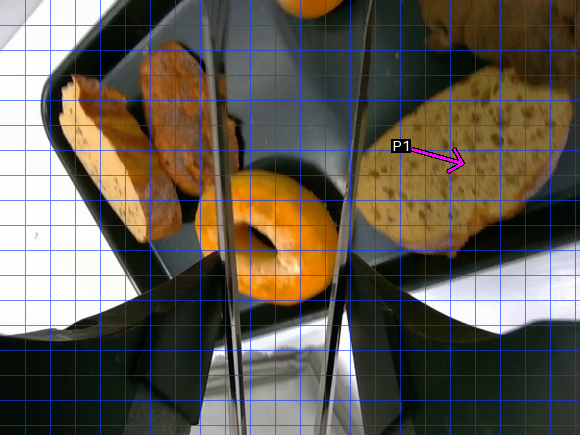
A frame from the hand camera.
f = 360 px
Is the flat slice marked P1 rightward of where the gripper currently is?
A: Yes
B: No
A
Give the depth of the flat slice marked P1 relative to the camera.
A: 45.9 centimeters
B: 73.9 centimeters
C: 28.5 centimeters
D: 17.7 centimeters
D
